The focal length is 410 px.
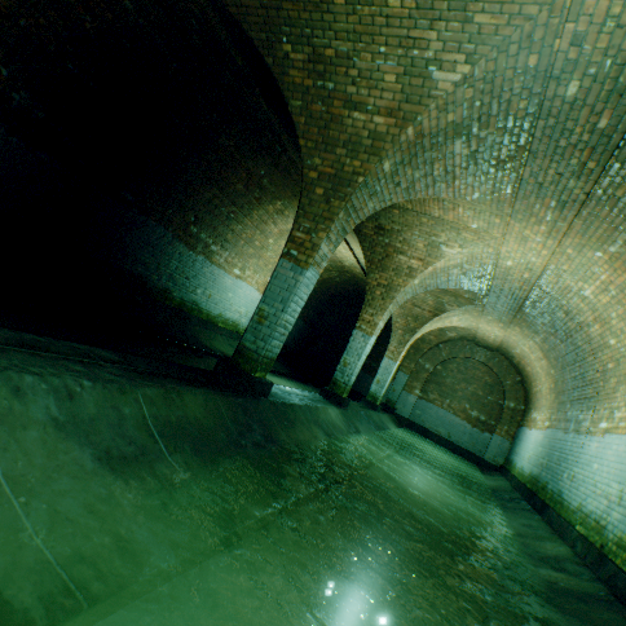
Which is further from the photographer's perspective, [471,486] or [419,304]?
[419,304]

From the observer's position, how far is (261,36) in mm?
5081

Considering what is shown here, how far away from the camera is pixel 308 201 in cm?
565

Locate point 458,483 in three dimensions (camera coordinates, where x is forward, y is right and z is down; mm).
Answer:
(11449, 3734, 4393)

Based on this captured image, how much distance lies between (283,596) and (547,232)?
659cm

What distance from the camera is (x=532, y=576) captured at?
5.19 meters

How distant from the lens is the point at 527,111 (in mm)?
4746

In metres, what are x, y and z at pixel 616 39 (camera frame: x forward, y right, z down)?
(3.49, 2.47, -2.25)

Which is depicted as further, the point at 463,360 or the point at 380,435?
the point at 463,360

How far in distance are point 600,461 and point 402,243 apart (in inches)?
208

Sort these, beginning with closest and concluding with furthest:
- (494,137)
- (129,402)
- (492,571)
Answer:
(129,402) < (492,571) < (494,137)

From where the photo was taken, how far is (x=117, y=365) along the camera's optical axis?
3.50m

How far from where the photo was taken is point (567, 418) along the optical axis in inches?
416

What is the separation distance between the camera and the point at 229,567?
2508 millimetres

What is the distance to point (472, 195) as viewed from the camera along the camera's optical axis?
21.9ft

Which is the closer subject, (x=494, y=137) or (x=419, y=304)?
(x=494, y=137)

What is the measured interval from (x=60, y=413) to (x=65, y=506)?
0.64 metres

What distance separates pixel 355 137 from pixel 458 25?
1.62 m

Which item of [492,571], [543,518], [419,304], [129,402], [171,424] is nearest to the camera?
[129,402]

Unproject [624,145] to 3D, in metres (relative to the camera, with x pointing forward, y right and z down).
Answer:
(4.67, 3.34, -1.83)

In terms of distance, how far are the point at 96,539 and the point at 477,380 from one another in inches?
740

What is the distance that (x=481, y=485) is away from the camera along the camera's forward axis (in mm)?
11954

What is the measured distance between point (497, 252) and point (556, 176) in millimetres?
3393
